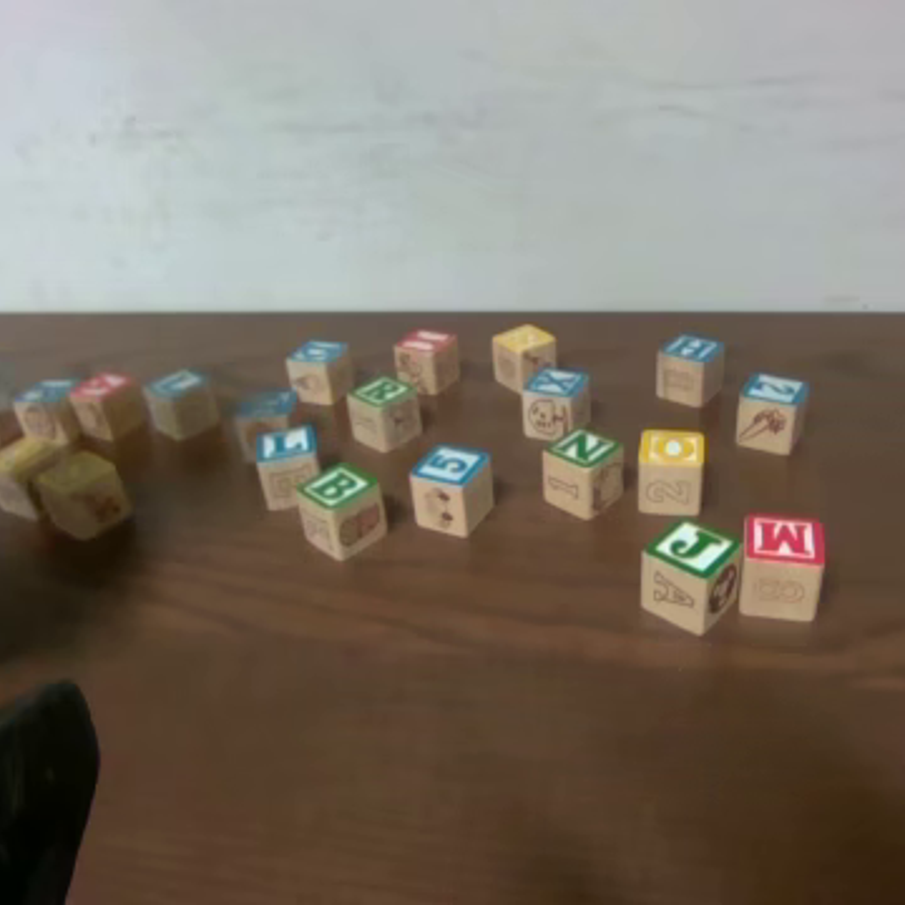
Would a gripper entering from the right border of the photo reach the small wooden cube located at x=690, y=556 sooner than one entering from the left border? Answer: yes
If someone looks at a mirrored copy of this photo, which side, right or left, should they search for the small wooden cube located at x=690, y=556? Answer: left
